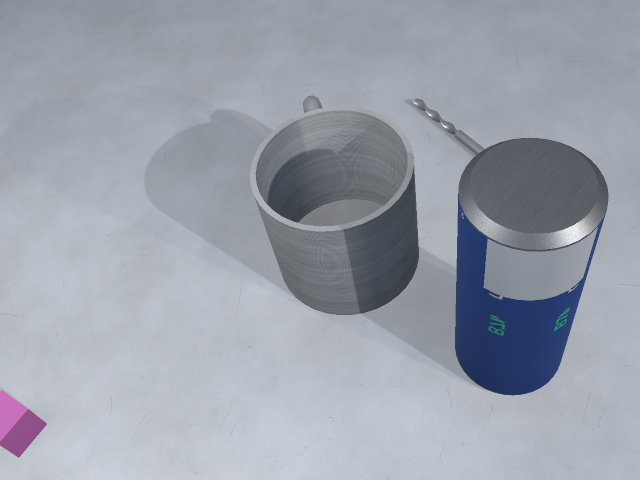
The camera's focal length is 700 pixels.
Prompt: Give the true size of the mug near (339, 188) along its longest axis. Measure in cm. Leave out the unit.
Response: 11.2

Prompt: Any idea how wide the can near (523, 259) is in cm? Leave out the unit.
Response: 5.0

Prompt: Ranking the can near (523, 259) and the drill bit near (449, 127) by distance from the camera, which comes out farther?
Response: drill bit

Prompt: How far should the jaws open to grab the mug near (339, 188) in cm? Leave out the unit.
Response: 7.7

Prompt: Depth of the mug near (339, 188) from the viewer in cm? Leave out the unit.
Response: 42.0

